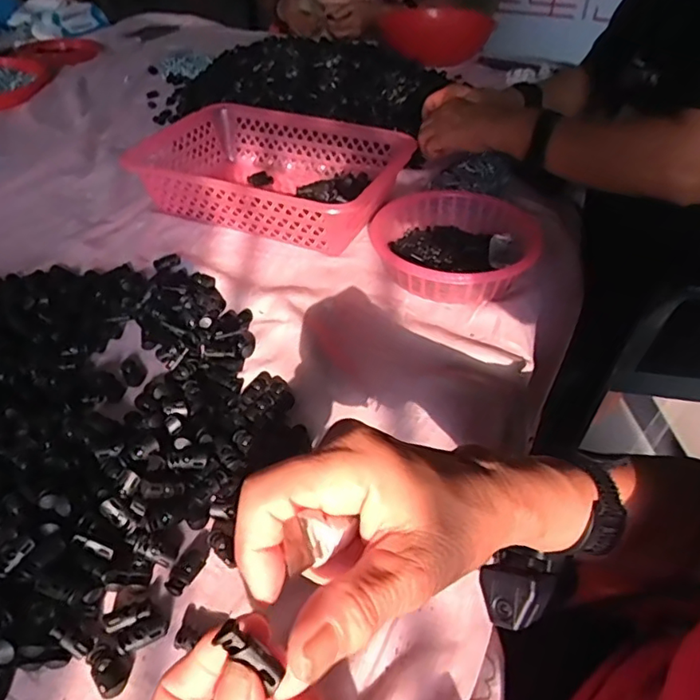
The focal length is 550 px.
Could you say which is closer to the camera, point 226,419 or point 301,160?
point 226,419

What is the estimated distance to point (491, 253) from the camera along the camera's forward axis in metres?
0.583

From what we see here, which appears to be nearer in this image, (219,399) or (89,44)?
(219,399)

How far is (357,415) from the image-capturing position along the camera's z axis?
44.7 centimetres

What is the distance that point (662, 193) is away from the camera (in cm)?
60.0

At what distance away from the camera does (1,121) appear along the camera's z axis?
0.864m

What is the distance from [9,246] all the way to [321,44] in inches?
22.86

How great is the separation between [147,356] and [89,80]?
2.514 feet

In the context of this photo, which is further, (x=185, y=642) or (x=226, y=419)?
(x=226, y=419)

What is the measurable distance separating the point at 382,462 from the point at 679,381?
653 millimetres

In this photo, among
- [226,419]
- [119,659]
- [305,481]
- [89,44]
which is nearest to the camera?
[305,481]

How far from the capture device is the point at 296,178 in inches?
29.41

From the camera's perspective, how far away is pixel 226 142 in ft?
2.488

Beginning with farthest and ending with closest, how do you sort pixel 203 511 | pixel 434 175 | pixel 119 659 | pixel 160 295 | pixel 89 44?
pixel 89 44
pixel 434 175
pixel 160 295
pixel 203 511
pixel 119 659

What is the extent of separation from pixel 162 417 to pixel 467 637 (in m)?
0.258

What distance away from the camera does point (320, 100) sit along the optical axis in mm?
830

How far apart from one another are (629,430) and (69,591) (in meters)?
1.040

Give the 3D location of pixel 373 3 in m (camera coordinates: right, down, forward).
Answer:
(0.052, -0.769, 1.231)

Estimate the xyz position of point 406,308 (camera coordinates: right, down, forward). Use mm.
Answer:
(55, -41, 546)

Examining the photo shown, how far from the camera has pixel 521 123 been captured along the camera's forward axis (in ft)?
2.207

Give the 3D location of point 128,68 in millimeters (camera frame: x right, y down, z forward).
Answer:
(-418, -531, 1048)

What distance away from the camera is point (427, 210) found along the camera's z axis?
632 millimetres

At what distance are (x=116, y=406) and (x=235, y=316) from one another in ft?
0.442
